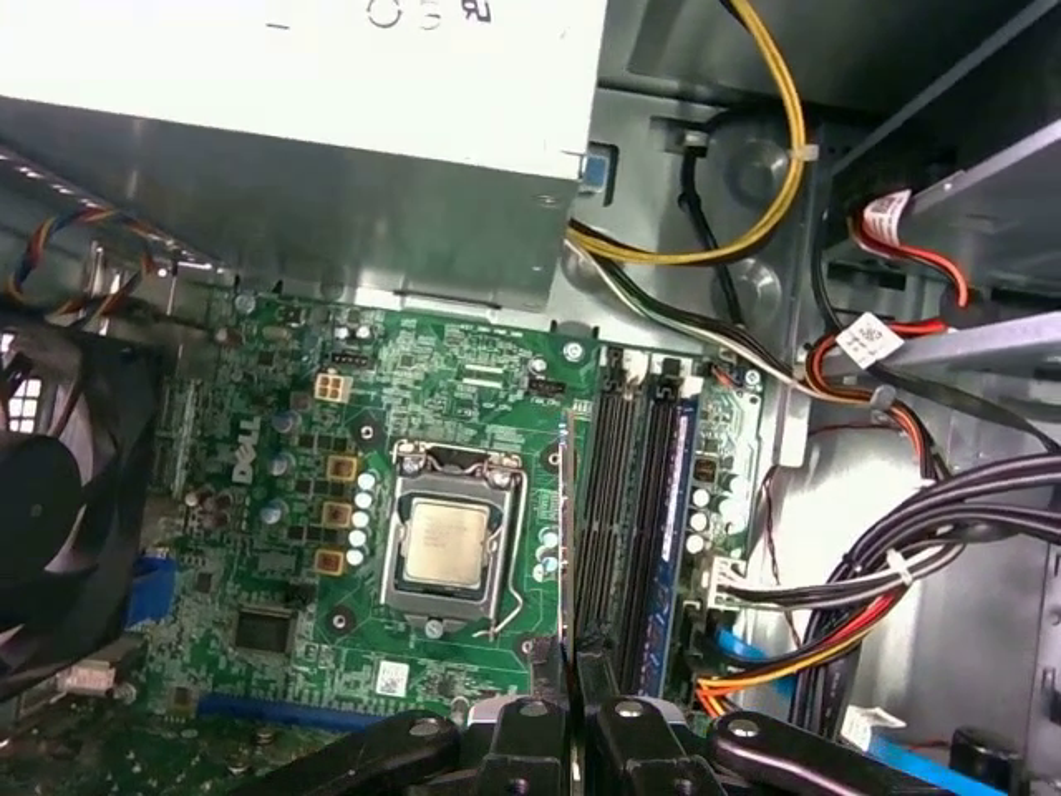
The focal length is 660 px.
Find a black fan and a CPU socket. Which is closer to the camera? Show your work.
Black fan: at (48, 499), depth: about 16.5 cm
CPU socket: at (441, 549), depth: about 25.4 cm
Compare the depths: 16.5 < 25.4
Closer to the camera: black fan
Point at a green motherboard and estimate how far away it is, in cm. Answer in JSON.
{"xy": [282, 499], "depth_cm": 25.9}
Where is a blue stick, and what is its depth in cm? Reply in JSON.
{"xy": [675, 516], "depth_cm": 23.6}
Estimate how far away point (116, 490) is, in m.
0.202
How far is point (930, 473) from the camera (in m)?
0.227
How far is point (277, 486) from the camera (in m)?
0.260
